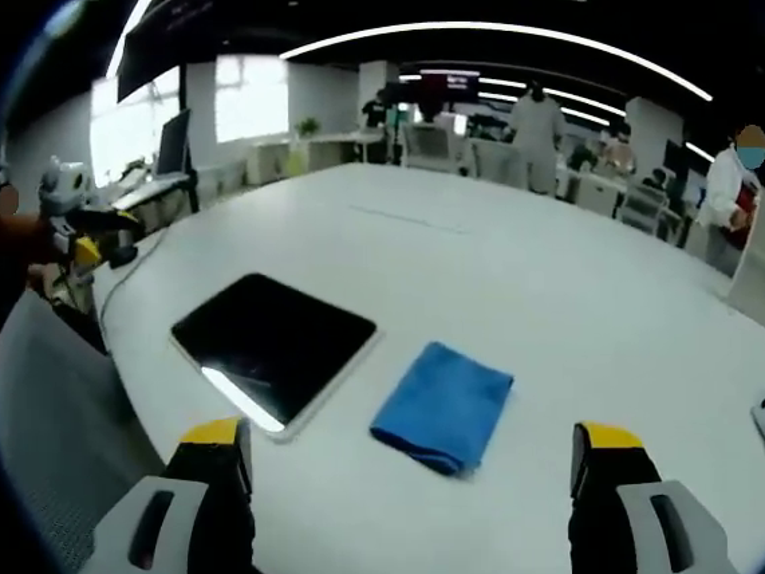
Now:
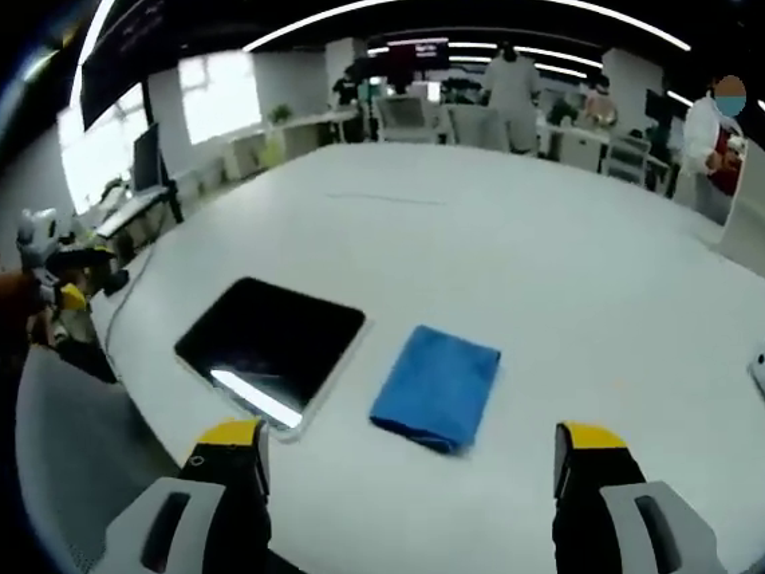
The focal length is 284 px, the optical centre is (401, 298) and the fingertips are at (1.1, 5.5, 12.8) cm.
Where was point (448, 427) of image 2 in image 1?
[454, 447]
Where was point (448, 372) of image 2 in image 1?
[457, 391]
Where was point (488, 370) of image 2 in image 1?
[499, 394]
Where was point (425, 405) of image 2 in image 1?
[431, 423]
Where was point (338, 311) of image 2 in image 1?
[348, 319]
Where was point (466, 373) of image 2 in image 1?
[477, 394]
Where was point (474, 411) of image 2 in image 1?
[483, 433]
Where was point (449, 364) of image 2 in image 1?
[459, 384]
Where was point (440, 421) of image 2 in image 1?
[446, 441]
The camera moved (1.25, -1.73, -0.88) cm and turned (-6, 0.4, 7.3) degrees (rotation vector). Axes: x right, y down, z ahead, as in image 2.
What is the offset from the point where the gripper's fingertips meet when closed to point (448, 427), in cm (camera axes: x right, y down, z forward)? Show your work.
Same point in image 1: (454, 447)
Lens distortion: too large to triangulate
Depth ≈ 19.7 cm
Right of the camera ≈ 3.5 cm
Down from the camera ≈ 9.8 cm
Offset = (right, down, depth) - fingertips = (3.5, 9.8, 19.7) - (1.1, 5.5, 12.8) = (2.4, 4.3, 6.9) cm
Between the fingers? no
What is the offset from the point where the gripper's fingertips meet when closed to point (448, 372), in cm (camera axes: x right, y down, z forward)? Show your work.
Same point in image 1: (457, 391)
Lens distortion: too large to triangulate
Depth ≈ 23.5 cm
Right of the camera ≈ 4.0 cm
Down from the camera ≈ 6.3 cm
Offset = (right, down, depth) - fingertips = (4.0, 6.3, 23.5) - (1.1, 5.5, 12.8) = (2.9, 0.8, 10.7) cm
Between the fingers? no
